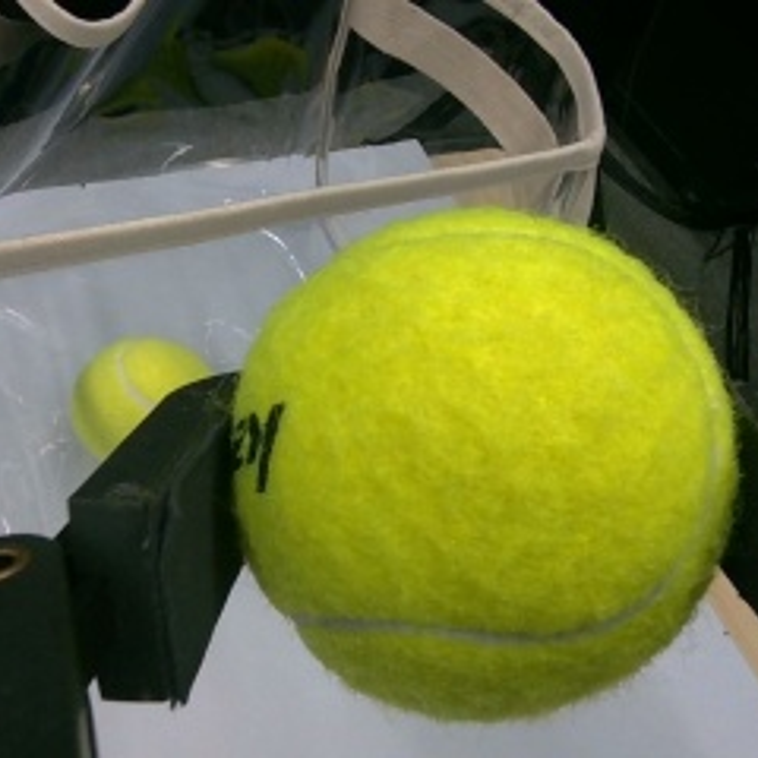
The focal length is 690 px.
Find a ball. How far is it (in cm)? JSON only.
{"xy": [487, 459], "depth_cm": 7.1}
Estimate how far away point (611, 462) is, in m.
0.071
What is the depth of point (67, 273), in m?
0.405
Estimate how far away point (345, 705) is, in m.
0.309
